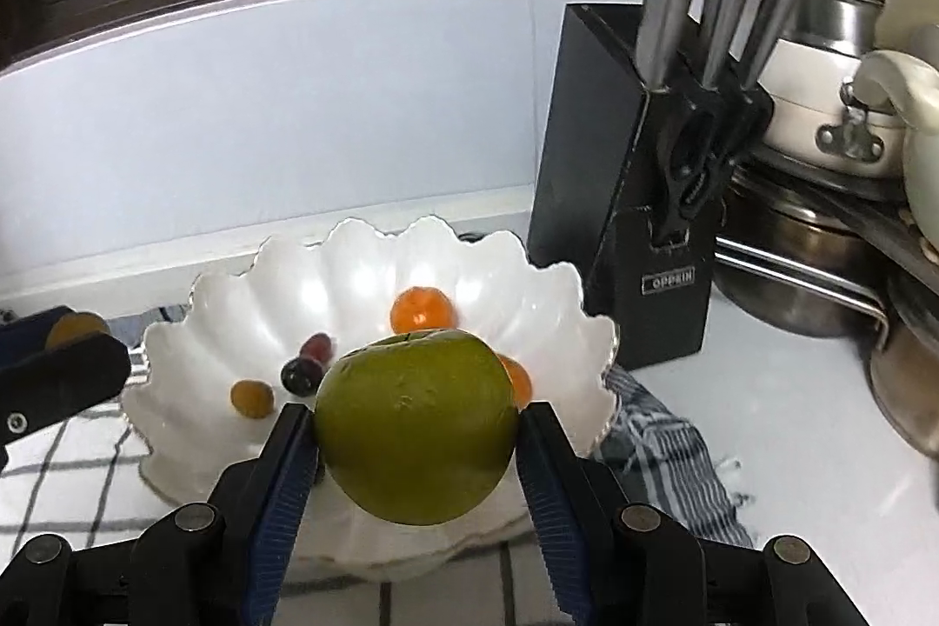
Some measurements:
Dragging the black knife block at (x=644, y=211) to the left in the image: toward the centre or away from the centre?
Toward the centre.
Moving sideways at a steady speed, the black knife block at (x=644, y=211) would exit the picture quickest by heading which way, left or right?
Right.
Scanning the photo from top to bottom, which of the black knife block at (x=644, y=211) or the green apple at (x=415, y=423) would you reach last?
The green apple.
